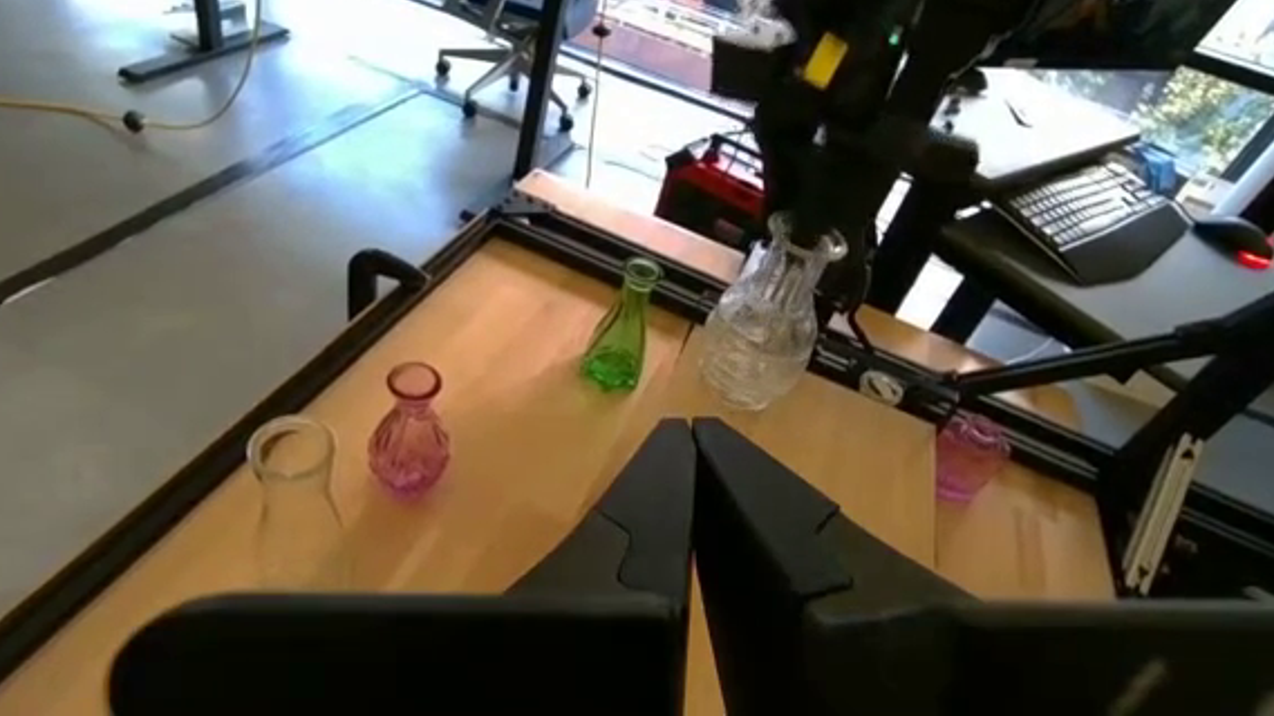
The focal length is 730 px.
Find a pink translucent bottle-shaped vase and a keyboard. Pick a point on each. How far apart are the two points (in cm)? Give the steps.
Pink translucent bottle-shaped vase: at (410, 446), depth ≈ 52.8 cm
Keyboard: at (1091, 215), depth ≈ 106.1 cm
Offset across the image ≈ 88.5 cm
Depth offset = 106.1 - 52.8 = 53.3 cm
Distance = sqrt(offset across the image^2 + depth offset^2) = sqrt(88.5^2 + 53.3^2) = 103.3 cm
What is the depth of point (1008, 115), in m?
1.167
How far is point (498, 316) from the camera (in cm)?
74.5
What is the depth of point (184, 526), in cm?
49.7
